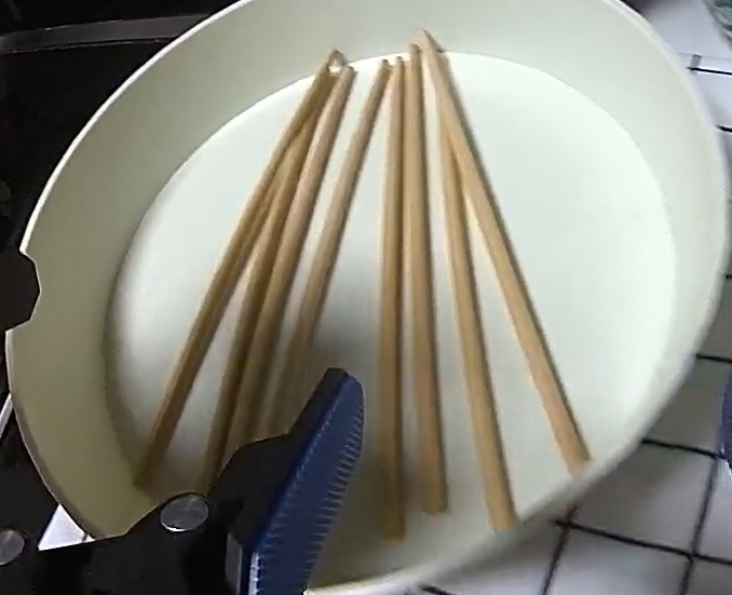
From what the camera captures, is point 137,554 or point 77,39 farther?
point 77,39

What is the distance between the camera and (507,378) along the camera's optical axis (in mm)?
234

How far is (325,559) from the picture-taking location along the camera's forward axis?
22.3 cm

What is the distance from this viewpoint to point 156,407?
278 mm

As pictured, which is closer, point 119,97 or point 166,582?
point 166,582

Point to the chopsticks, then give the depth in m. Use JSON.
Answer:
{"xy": [393, 270], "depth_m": 0.269}

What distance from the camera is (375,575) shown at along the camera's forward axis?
21.2cm

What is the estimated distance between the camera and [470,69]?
0.318 meters

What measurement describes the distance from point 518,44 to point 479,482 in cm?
20.5

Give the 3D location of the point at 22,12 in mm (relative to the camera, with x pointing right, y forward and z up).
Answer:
(-372, 572, 268)

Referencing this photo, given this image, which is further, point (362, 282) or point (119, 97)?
point (119, 97)

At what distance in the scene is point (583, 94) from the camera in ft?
0.936

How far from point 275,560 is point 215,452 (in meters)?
0.182

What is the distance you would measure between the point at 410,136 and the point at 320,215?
0.056 m

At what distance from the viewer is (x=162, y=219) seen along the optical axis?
335 mm

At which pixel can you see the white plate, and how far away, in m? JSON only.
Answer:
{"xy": [680, 139], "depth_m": 0.216}

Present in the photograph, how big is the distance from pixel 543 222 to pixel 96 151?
219mm

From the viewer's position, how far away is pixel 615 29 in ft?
0.781

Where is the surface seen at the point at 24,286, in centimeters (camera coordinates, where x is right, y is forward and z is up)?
(-8.7, 15.2, 0.0)
